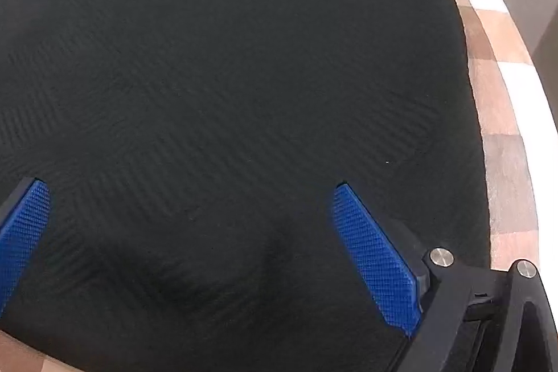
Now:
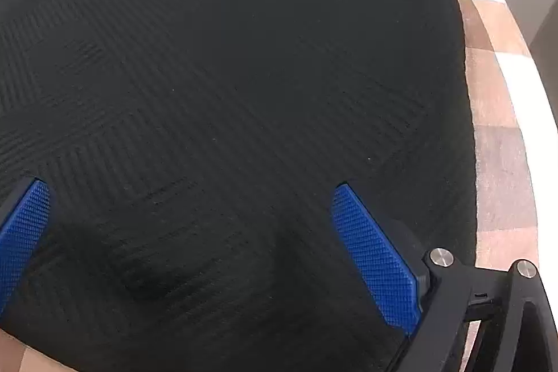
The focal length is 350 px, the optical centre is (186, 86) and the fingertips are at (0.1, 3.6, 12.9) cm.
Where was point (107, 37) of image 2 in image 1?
[115, 58]
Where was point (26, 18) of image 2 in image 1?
[35, 40]
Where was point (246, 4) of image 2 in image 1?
[251, 23]
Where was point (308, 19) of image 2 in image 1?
[311, 37]
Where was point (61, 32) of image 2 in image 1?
[70, 53]
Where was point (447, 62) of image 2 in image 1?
[450, 72]
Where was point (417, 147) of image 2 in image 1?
[422, 156]
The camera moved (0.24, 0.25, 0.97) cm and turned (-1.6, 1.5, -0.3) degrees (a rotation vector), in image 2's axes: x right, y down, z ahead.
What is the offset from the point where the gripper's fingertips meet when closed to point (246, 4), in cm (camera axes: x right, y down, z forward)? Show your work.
Same point in image 1: (251, 23)
Lens distortion: small
Corrected for the turn = (251, 23) rotated by (1.6, -1.5, 0.3) degrees = (242, 13)
Parallax in y = 13 − 4 = 9 px, too small to triangulate
Depth ≈ 22.0 cm
Right of the camera ≈ 3.9 cm
Down from the camera ≈ -5.3 cm
From the fingertips = (right, down, depth) − fingertips = (3.9, -5.3, 22.0) − (0.1, 3.6, 12.9) = (3.8, -8.9, 9.1) cm
Between the fingers? no
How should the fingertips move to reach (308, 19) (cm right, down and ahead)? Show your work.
Same point in image 1: (311, 37)
Lens distortion: small
Corrected for the turn = (311, 37) rotated by (1.6, -1.5, 0.3) degrees = (302, 28)
Parallax in y = 28 − 19 = 9 px, too small to triangulate
Depth ≈ 20.6 cm
Right of the camera ≈ 7.6 cm
Down from the camera ≈ -4.2 cm
From the fingertips = (right, down, depth) − fingertips = (7.6, -4.2, 20.6) − (0.1, 3.6, 12.9) = (7.5, -7.8, 7.7) cm
Between the fingers? no
